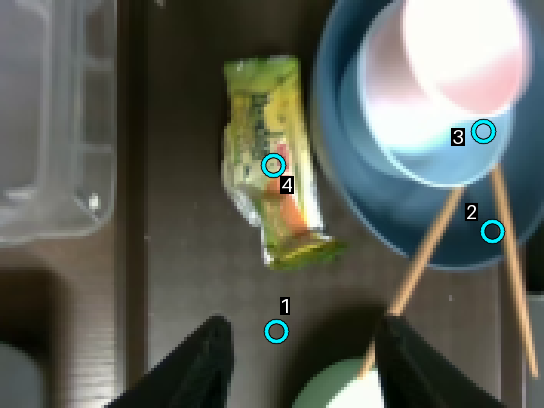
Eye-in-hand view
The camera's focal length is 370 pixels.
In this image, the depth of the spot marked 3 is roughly 23.2 centimeters.
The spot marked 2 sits 24.2 centimeters from the camera.
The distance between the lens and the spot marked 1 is 23.0 centimeters.
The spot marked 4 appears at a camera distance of 21.7 centimeters.
